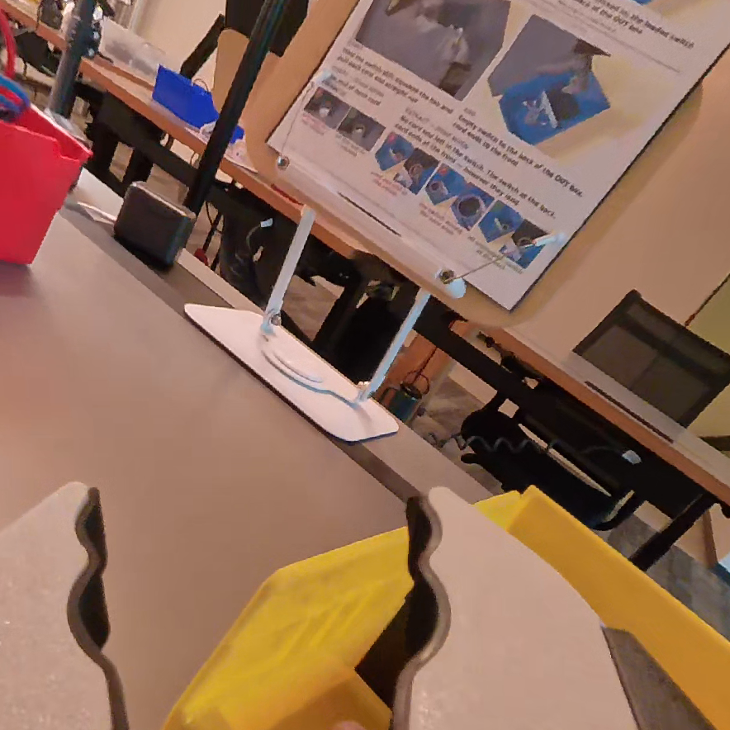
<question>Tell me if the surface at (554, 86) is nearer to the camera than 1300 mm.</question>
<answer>yep</answer>
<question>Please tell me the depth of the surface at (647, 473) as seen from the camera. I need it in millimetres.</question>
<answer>1741</answer>
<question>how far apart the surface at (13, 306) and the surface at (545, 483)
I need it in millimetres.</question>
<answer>1735</answer>
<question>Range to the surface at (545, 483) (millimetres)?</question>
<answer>1981</answer>
